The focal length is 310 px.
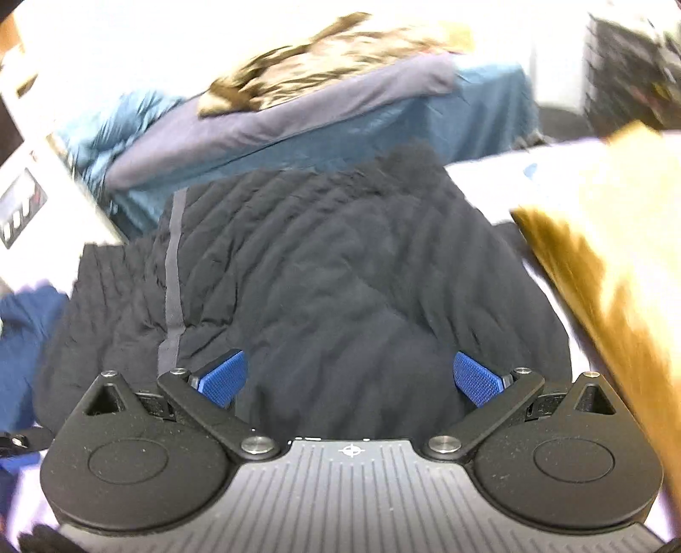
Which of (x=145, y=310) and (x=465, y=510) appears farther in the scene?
(x=145, y=310)

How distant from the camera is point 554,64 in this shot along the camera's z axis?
90.2cm

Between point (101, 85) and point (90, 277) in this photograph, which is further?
point (101, 85)

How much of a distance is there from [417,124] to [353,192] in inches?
19.19

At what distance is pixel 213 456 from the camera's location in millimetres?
50

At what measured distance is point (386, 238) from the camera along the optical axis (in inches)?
9.28

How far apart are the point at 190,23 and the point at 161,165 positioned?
858 millimetres

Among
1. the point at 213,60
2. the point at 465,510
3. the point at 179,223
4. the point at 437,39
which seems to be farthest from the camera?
the point at 213,60

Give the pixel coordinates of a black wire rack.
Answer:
[630,64]

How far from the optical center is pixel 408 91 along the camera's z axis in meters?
0.598

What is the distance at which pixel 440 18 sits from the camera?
0.594 m

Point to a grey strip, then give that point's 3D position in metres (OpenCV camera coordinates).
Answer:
[173,272], at (-0.136, -0.004, 0.227)

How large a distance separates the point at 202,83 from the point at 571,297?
1.794 metres

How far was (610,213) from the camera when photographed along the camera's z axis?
0.629 ft

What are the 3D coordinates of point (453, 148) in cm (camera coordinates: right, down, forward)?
(25.7, -31.2, 71.0)

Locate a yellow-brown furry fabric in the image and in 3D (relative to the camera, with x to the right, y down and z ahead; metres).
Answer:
(605, 272), at (0.180, -0.003, 0.172)

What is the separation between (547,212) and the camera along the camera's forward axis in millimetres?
220

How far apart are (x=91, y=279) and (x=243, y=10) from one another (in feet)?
4.579

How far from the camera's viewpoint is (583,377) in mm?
73

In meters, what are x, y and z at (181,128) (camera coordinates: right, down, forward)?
(-0.607, -0.547, 0.979)
